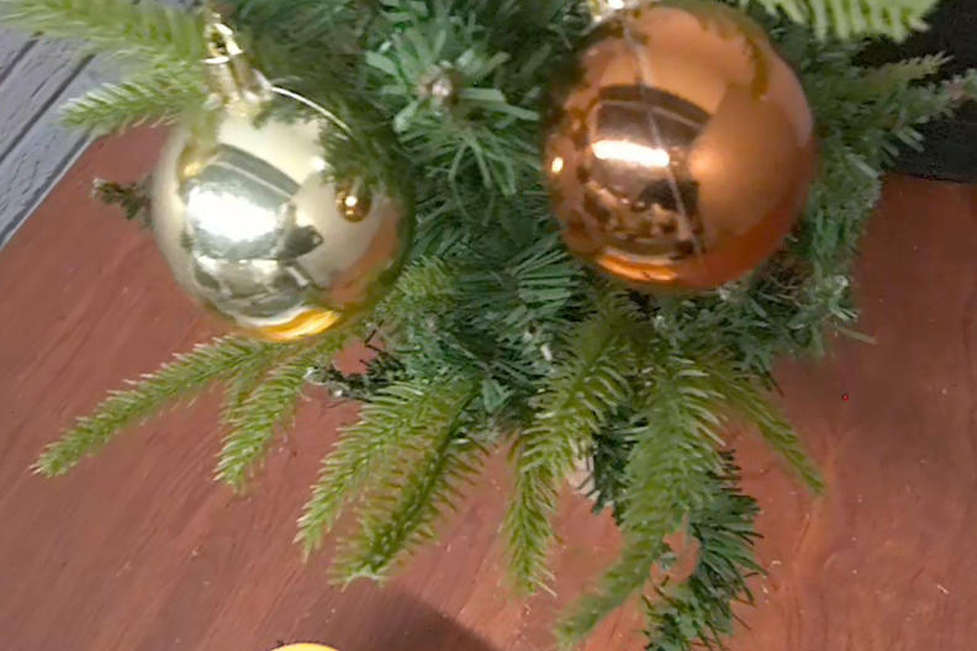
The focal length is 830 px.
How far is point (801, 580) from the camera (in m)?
0.400
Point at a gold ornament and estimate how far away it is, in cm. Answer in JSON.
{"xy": [280, 241], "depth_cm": 17.5}
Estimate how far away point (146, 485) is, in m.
0.532
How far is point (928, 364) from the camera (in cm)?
43.4
